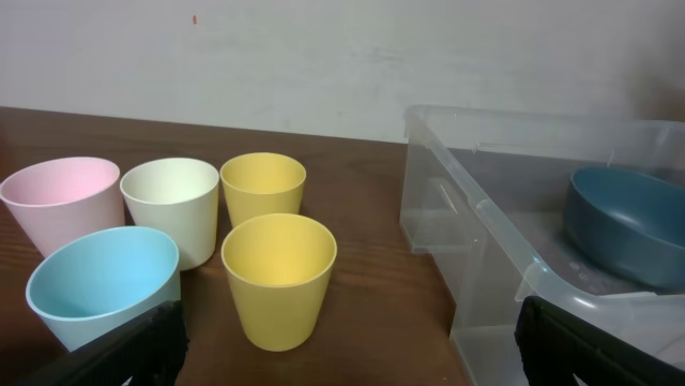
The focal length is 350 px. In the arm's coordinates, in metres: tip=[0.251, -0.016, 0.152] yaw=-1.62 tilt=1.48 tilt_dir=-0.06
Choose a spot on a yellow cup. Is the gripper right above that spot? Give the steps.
Yellow cup: at (279, 248)
Spot straight below the gripper: below the picture
Error right in the picture ~ -0.037 m
Error up in the picture ~ 0.146 m
Picture right, in the arm's axes = (cos(yaw), sin(yaw)) = (cos(-1.62), sin(-1.62)) = (-0.049, -0.999)
Picture up, in the arm's axes = (-sin(yaw), cos(yaw)) = (0.999, -0.049)
Move = error right * picture right + error up * picture up = -0.037 * (-0.049, -0.999) + 0.146 * (0.999, -0.049) = (0.148, 0.030) m
New position = tip + move = (0.251, -0.016) + (0.148, 0.030) = (0.399, 0.014) m
Length of the move = sqrt(0.148**2 + 0.030**2) = 0.151 m
Lined up (within 0.02 m)? 0.151 >= 0.02, so no
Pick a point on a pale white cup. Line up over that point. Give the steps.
Pale white cup: at (169, 186)
Spot straight below the gripper: below the picture
Error right in the picture ~ -0.152 m
Error up in the picture ~ 0.216 m
Picture right, in the arm's axes = (cos(yaw), sin(yaw)) = (cos(-1.62), sin(-1.62)) = (-0.049, -0.999)
Picture up, in the arm's axes = (-sin(yaw), cos(yaw)) = (0.999, -0.049)
Move = error right * picture right + error up * picture up = -0.152 * (-0.049, -0.999) + 0.216 * (0.999, -0.049) = (0.223, 0.141) m
New position = tip + move = (0.251, -0.016) + (0.223, 0.141) = (0.474, 0.125) m
Length of the move = sqrt(0.223**2 + 0.141**2) = 0.264 m
Lined up before moving (within 0.02 m)? 0.264 >= 0.02, so no
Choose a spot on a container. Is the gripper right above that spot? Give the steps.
Container: at (493, 160)
Spot straight below the gripper: below the picture
Error right in the picture ~ 0.186 m
Error up in the picture ~ 0.307 m
Picture right, in the arm's axes = (cos(yaw), sin(yaw)) = (cos(-1.62), sin(-1.62)) = (-0.049, -0.999)
Picture up, in the arm's axes = (-sin(yaw), cos(yaw)) = (0.999, -0.049)
Move = error right * picture right + error up * picture up = 0.186 * (-0.049, -0.999) + 0.307 * (0.999, -0.049) = (0.298, -0.201) m
New position = tip + move = (0.251, -0.016) + (0.298, -0.201) = (0.549, -0.217) m
Length of the move = sqrt(0.298**2 + (-0.201)**2) = 0.359 m
Lined up (within 0.02 m)? 0.359 >= 0.02, so no
